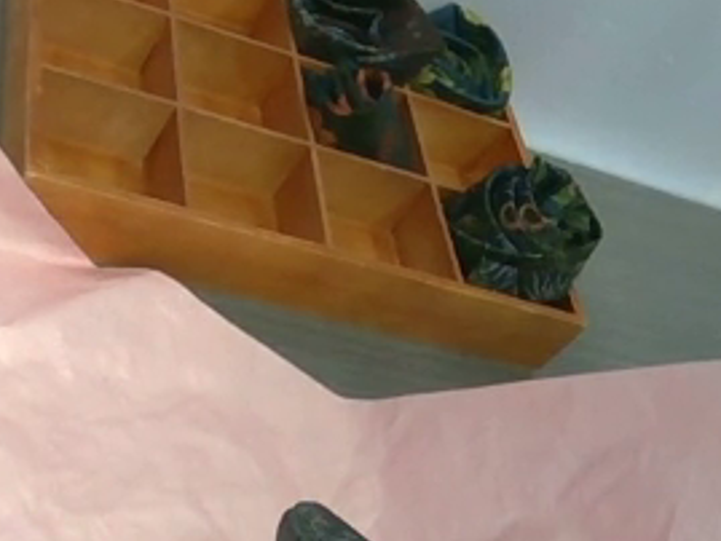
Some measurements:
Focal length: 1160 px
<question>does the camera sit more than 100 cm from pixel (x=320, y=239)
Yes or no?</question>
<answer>No.</answer>
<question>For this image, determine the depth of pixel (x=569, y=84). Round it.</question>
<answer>That's 92 cm.</answer>
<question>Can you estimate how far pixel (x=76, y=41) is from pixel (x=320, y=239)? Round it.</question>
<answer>I get 19 cm.</answer>
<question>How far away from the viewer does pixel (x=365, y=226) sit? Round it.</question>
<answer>71 cm, roughly.</answer>
